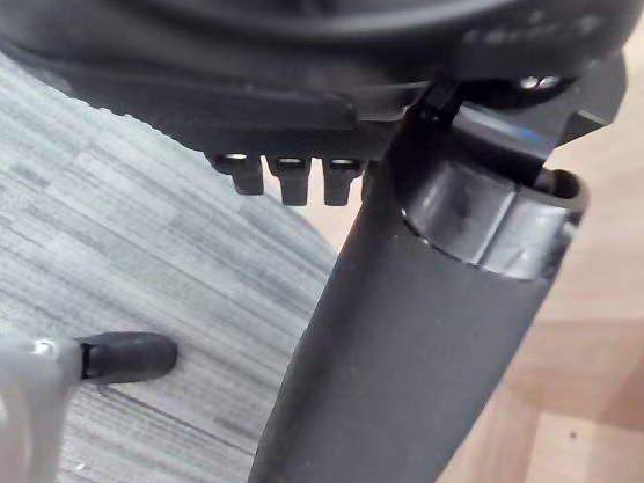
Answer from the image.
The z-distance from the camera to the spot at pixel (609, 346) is 347 mm.
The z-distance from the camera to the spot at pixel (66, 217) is 532 mm.
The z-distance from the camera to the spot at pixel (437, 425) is 53 mm.
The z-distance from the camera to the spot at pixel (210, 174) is 623 mm.
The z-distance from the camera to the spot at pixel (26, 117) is 543 mm.
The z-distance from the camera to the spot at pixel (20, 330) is 483 mm.
